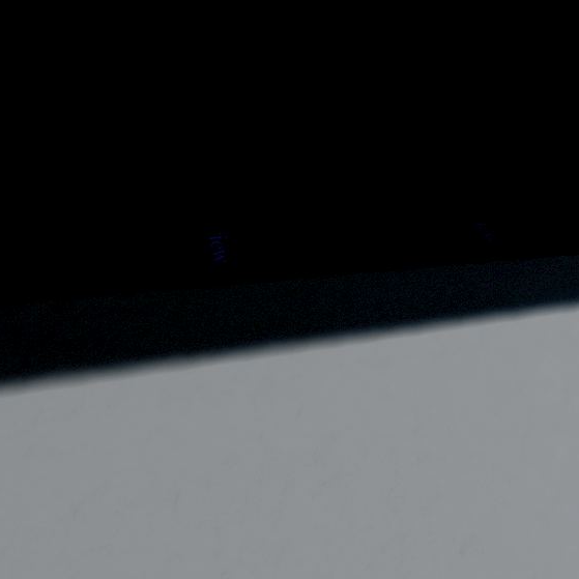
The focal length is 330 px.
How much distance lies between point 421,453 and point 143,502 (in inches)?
62.8

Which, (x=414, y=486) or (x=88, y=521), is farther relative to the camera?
(x=414, y=486)

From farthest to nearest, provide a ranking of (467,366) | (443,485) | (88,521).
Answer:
(467,366), (443,485), (88,521)

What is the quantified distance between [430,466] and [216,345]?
152 centimetres

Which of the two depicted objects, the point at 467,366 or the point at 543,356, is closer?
the point at 467,366

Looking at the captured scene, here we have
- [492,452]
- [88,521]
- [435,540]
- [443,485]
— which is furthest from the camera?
[492,452]

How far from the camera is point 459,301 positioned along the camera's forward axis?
2.75 meters

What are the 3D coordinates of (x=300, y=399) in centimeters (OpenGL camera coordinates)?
(7, -70, -204)

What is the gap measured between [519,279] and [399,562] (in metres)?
2.53

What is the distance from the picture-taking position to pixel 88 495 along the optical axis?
1594mm

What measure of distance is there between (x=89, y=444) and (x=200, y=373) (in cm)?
67

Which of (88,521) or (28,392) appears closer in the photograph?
(88,521)

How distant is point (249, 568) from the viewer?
60.6 inches

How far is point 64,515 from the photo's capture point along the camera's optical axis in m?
1.54

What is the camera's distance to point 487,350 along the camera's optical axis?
2519 mm

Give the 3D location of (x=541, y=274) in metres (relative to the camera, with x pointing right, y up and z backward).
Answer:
(2.33, 0.11, -3.10)

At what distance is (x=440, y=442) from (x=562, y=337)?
1586mm

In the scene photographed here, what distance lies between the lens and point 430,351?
243cm

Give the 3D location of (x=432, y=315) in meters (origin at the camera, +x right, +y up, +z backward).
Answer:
(1.12, -0.22, -2.61)

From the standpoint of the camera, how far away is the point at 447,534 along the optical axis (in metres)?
1.78

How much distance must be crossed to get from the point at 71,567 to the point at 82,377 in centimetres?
91

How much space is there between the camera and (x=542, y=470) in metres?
2.07

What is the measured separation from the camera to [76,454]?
5.49 feet
